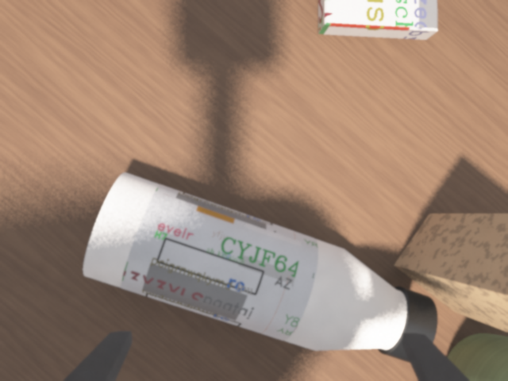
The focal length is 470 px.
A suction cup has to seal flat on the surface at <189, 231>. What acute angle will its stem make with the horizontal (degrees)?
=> 67
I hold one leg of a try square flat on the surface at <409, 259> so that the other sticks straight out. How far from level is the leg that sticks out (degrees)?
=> 0
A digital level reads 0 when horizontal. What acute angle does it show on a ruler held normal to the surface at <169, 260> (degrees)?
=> 81
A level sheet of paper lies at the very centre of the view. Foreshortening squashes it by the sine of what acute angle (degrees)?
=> 82
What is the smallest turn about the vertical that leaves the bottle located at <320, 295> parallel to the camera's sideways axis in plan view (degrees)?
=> 19
